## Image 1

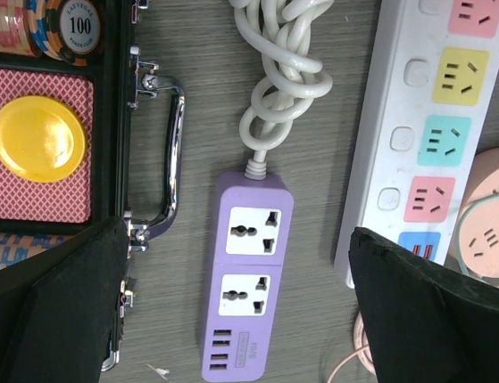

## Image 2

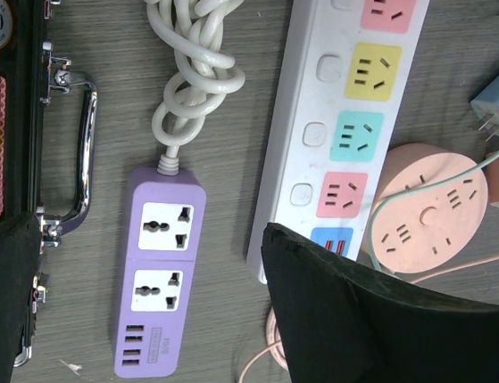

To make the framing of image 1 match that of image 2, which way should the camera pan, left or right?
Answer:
Right
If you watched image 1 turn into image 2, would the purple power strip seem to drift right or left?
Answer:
Left
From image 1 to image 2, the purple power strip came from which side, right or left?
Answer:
Right
